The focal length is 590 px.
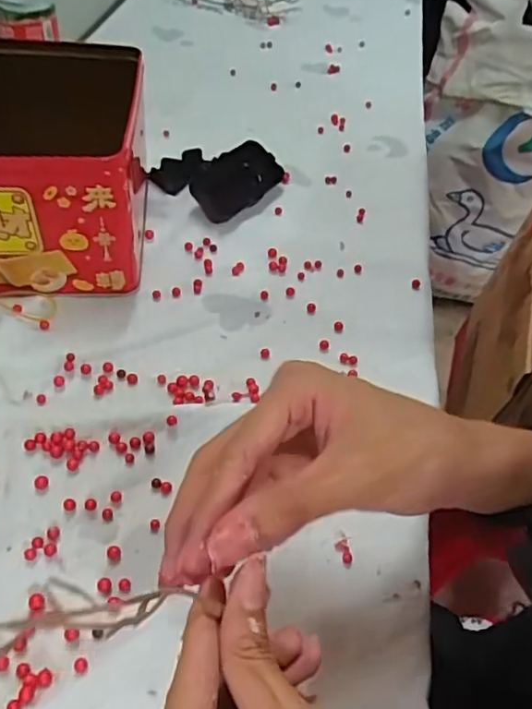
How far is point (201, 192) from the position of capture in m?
0.545

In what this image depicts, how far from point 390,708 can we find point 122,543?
169 millimetres

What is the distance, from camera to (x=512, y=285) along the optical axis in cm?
66.5

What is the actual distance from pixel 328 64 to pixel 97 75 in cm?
41.1

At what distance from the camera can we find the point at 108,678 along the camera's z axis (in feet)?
0.962

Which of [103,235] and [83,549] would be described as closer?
[83,549]

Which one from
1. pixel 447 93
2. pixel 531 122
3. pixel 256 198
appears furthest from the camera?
pixel 447 93

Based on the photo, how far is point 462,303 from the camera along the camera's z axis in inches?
62.51

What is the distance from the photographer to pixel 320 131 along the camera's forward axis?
68.0 centimetres

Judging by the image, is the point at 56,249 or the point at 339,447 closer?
the point at 339,447

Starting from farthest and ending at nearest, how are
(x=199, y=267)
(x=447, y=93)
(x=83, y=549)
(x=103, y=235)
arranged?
(x=447, y=93)
(x=199, y=267)
(x=103, y=235)
(x=83, y=549)

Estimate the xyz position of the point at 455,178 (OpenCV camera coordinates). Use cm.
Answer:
(43.7, -40.6, 135.7)

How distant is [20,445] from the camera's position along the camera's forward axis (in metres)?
0.368

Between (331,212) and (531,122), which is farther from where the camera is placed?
(531,122)

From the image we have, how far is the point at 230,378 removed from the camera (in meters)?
0.427

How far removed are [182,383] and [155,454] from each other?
0.060m

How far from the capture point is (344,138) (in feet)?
2.231

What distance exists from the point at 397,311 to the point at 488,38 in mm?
1088

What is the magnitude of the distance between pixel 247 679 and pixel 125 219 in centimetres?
32.0

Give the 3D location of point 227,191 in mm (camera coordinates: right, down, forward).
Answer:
(-37, -156, 558)

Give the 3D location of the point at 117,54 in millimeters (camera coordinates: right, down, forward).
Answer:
(-130, -263, 506)

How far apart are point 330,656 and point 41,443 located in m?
0.212

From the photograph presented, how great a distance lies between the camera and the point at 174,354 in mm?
434
